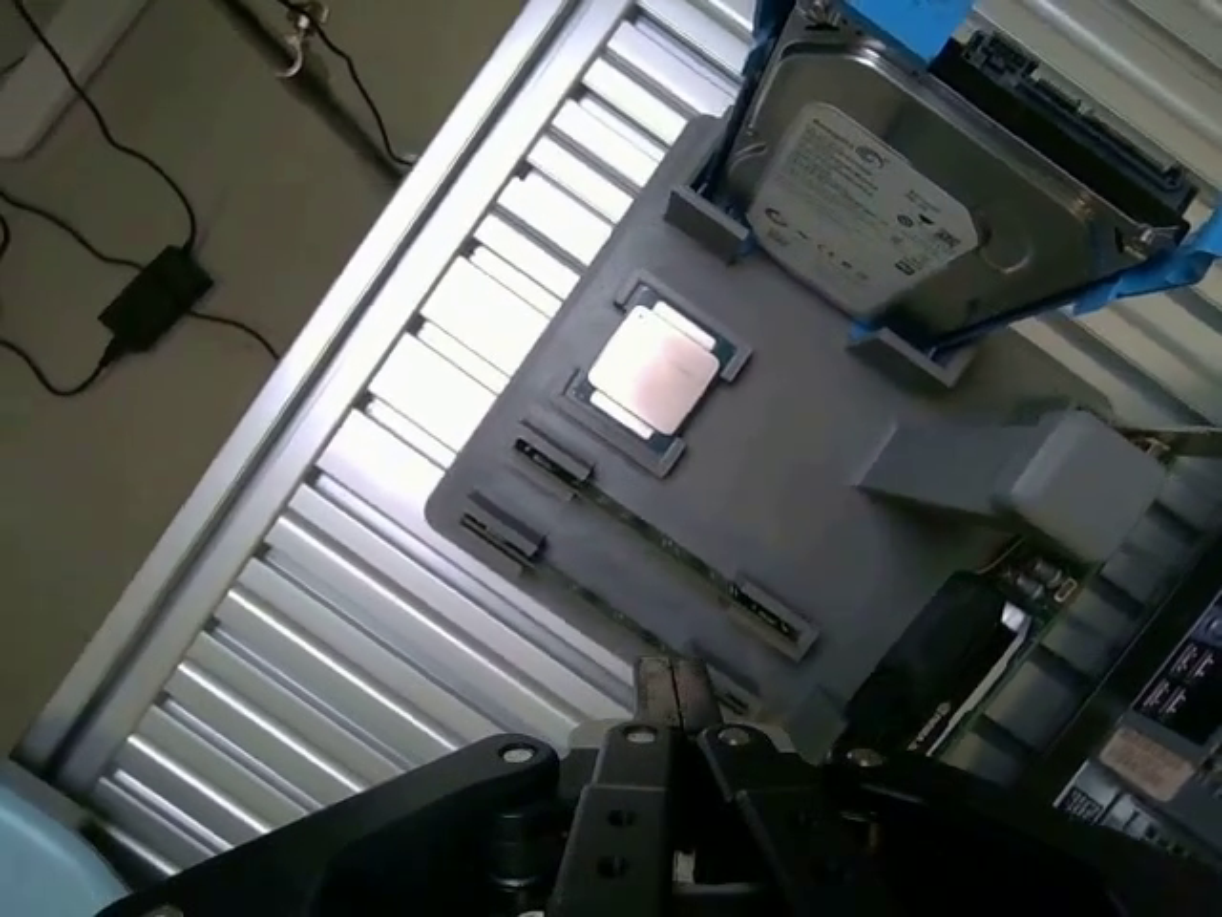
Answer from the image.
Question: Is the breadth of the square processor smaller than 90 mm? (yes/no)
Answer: Yes.

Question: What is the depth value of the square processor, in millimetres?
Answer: Estimated at 298 mm.

